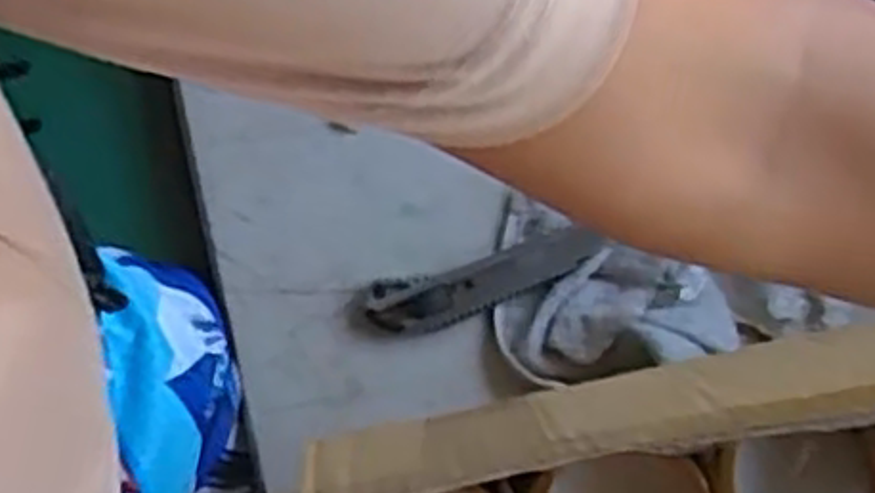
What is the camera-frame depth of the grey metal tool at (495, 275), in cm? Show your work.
Opposite edges: (355, 320), (606, 243)
Physical span parallel to the image plane: about 15.1 cm
Span in the image = sqrt((606 - 355)^2 + (320 - 243)^2) = 263 px
Focal length: about 1200 px
Distance from the camera = focal length * physical span / span in the image = 1200 * 15.1 / 263 = 68.9 cm
